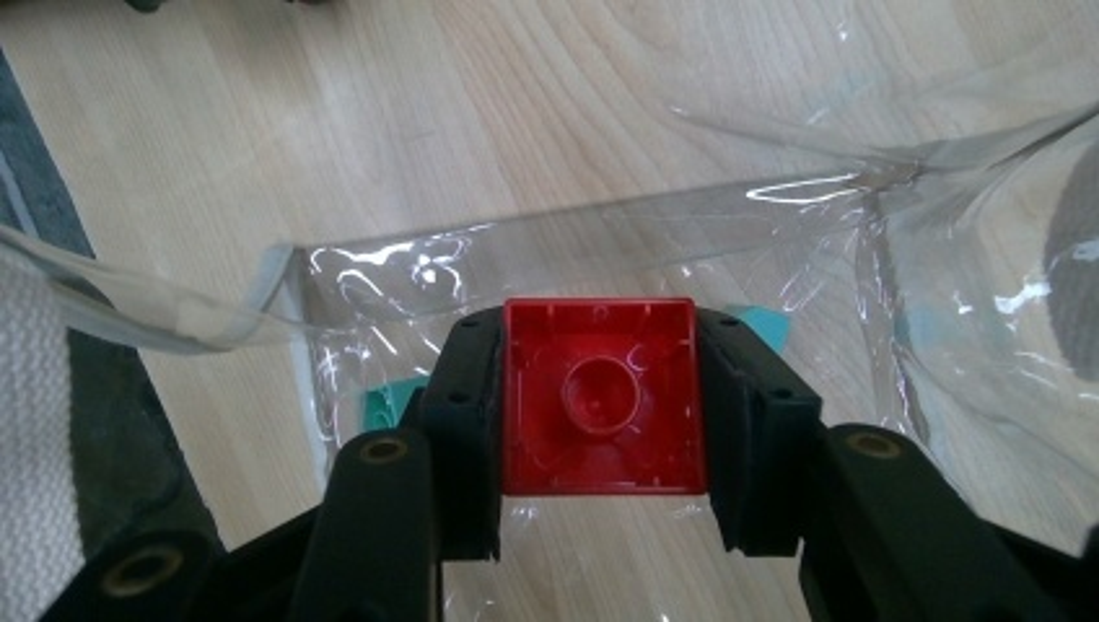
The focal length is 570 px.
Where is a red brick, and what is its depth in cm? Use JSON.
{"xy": [602, 395], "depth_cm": 9.7}
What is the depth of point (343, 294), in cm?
23.0
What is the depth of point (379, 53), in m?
0.225
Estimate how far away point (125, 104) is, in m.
0.232
